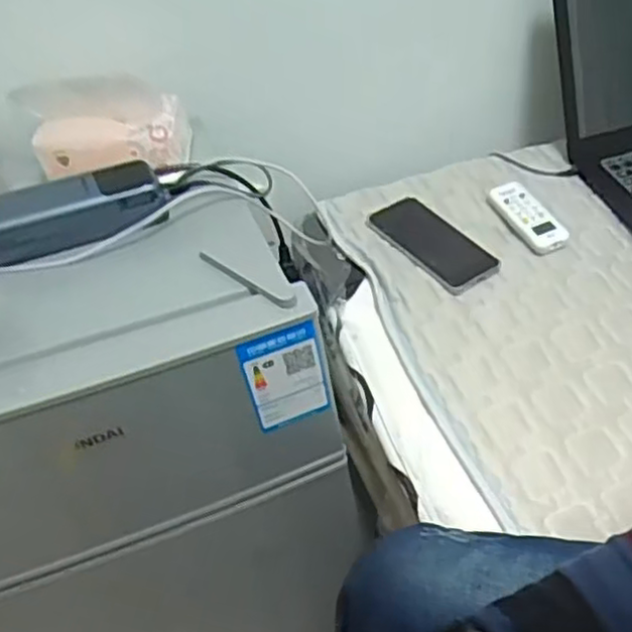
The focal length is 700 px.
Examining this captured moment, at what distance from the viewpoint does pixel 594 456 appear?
2.050ft

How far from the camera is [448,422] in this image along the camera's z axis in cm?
67.8

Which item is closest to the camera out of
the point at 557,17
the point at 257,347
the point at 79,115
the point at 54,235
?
the point at 257,347

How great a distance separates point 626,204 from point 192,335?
593 millimetres

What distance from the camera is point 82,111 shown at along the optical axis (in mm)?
754

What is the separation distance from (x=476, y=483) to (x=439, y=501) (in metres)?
0.04

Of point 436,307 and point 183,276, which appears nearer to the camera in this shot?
point 183,276

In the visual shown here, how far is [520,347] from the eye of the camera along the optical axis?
28.90 inches

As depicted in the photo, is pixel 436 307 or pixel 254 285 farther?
pixel 436 307

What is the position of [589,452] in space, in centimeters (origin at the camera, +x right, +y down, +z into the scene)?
(26.4, 13.2, 63.0)

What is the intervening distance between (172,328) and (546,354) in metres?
0.38

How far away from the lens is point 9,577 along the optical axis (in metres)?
0.67

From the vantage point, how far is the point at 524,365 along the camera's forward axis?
0.71 meters

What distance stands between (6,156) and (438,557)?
2.006 feet

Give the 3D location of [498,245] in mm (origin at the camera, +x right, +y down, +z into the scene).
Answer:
(228, -83, 857)

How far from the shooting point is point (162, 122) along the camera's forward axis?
2.434 ft

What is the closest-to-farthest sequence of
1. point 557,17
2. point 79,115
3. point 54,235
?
point 54,235
point 79,115
point 557,17

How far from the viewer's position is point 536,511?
591mm

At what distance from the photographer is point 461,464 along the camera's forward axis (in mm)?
641

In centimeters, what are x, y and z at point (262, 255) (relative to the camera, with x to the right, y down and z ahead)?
(-4.4, -5.2, 71.8)

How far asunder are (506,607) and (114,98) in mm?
594

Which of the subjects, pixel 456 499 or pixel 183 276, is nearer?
pixel 456 499

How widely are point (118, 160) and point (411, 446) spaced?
0.39 m
